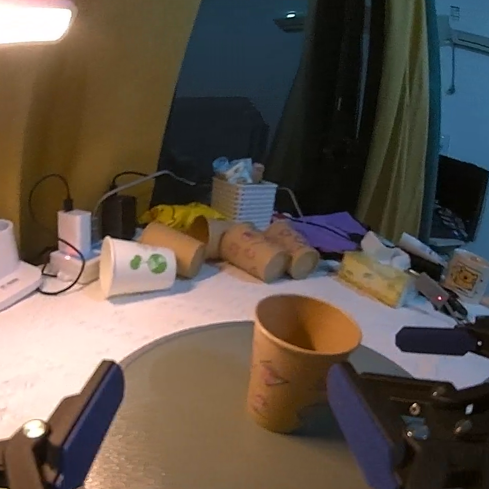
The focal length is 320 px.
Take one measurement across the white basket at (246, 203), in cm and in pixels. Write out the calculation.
Actual size ≈ 12.4 cm
Opposite edges: (212, 200), (274, 206)
Apparent size = √((274 - 212)² + (206 - 200)²) = 62 px
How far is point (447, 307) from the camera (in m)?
0.413
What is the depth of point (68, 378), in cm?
23.7
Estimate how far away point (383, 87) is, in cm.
93.3
